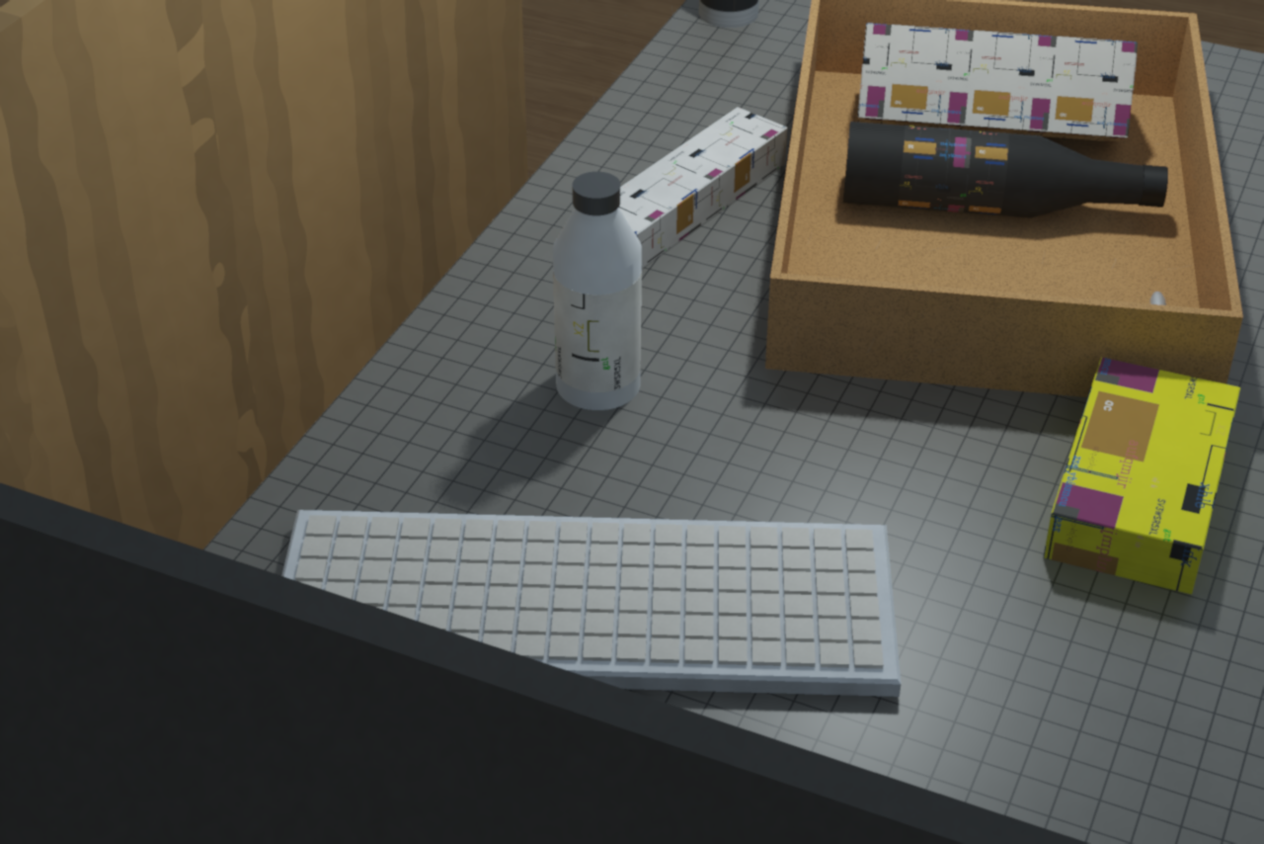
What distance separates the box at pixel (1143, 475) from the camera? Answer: 1.22 meters
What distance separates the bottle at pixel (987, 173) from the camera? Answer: 1.46 meters
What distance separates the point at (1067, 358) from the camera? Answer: 1.32 meters
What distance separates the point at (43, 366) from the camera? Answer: 1.41 meters
